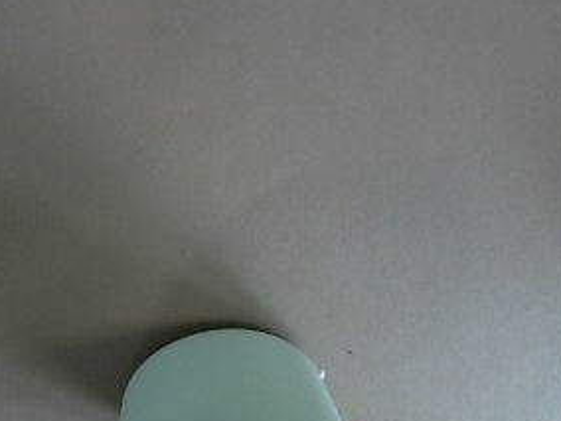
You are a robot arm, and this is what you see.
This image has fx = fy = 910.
Judging from the image, how far is the point at column 360, row 161 from the point at column 281, row 382 in centimeters? Roughly is fine. Digits only. -> 6
Give me the depth of the point at column 510, row 145. Measure in centimeters. Roughly is fine. Digits only. -> 23
Which is the closer of the two, the point at column 360, row 161 or the point at column 50, row 44? -> point at column 50, row 44
What is the direct line distance between the point at column 162, row 259 and the point at column 554, row 78 in centimeters? Roughly is fine. Digits only. -> 10
Please compute the straight-line distance between the point at column 510, row 145 and the point at column 50, row 44. Measure in centimeters. Roughly is fine. Digits only. -> 11
camera distance: the point at column 162, row 259 less than the point at column 68, row 74? -> no
Give me the depth of the point at column 554, row 78. Measure in centimeters. Roughly is fine. Digits only. -> 22
